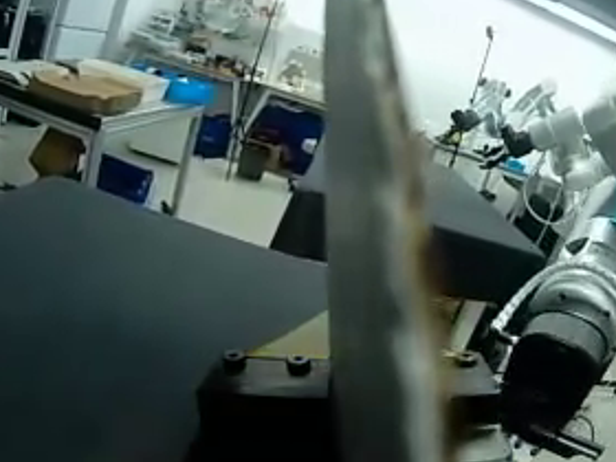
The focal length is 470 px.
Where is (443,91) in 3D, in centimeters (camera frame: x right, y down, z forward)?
(141.5, -144.1, 452.9)

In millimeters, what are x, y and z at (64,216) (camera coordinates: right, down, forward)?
(-360, -8, 619)

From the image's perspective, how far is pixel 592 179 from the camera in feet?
4.069

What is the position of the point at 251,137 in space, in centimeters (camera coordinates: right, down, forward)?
(-50.9, -82.9, 407.9)

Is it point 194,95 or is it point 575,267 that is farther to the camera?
point 194,95

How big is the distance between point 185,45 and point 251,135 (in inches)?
50.29

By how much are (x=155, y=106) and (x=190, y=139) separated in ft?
2.249

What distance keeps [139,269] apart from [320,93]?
393.6cm

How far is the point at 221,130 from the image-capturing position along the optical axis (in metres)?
4.047

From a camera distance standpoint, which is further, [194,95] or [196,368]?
[194,95]

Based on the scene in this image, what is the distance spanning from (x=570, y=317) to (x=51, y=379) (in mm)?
422

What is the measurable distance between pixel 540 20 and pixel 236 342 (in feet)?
17.176

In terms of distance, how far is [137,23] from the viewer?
4.079m

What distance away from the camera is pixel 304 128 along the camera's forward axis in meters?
4.084

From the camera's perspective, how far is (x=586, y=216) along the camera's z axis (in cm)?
43.3

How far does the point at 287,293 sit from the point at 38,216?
1.232ft

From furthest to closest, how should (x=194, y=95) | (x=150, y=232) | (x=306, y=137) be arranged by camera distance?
(x=306, y=137)
(x=194, y=95)
(x=150, y=232)

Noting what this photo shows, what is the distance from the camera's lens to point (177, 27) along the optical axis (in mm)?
4293

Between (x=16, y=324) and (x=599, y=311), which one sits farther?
(x=16, y=324)

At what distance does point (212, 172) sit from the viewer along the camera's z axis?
3721mm

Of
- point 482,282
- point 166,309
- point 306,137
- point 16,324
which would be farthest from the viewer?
point 306,137

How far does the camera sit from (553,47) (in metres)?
4.379

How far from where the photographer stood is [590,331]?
28.4 cm
